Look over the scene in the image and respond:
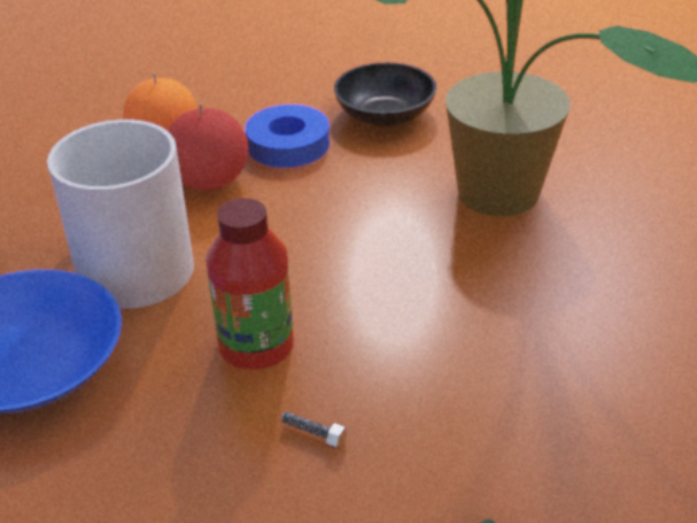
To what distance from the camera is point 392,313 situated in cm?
69.5

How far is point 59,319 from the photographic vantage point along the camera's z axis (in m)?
0.687

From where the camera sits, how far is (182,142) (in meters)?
0.778

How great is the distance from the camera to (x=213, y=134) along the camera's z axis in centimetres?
77.8

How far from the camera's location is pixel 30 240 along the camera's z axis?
0.769 meters

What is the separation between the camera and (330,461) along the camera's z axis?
0.591 meters

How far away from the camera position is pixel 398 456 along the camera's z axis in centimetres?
59.4

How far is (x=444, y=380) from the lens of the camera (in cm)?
64.3
